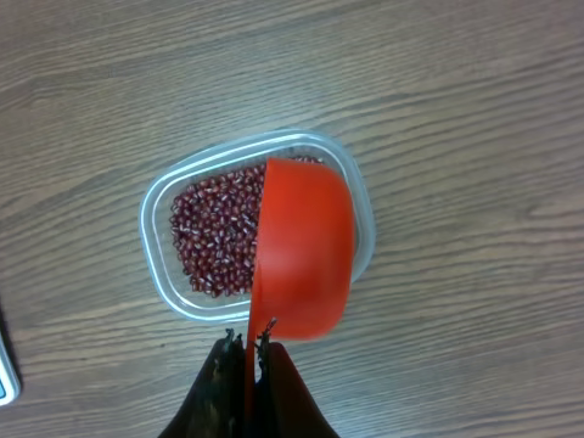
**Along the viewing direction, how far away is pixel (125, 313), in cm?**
34.6

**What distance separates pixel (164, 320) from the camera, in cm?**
34.6

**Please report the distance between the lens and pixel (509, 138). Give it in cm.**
33.8

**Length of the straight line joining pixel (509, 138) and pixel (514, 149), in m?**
0.010

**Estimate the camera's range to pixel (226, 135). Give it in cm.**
34.0

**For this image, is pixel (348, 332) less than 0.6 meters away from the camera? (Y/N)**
Y.

